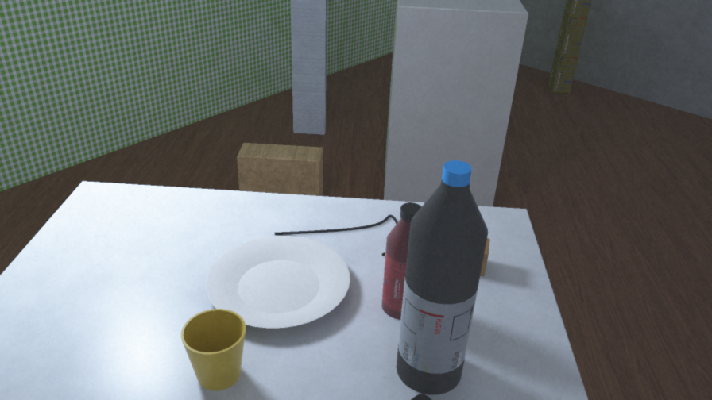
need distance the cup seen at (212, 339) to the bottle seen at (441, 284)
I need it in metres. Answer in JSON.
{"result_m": 0.321}

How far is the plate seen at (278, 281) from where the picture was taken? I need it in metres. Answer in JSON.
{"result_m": 0.951}

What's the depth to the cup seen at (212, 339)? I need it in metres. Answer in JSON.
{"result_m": 0.800}

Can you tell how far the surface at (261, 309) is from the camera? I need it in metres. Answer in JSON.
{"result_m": 0.895}

